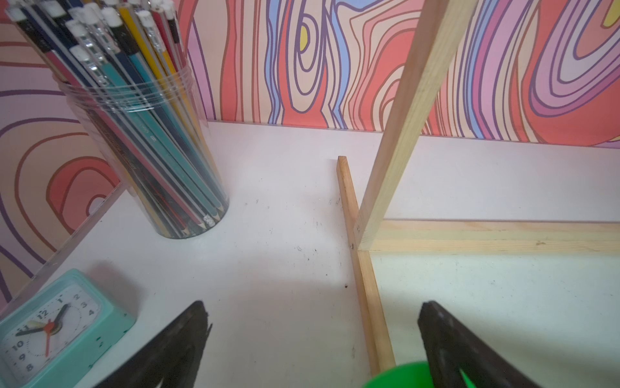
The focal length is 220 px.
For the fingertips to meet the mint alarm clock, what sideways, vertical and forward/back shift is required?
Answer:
I'd say 17.4cm left, 6.0cm down and 2.8cm forward.
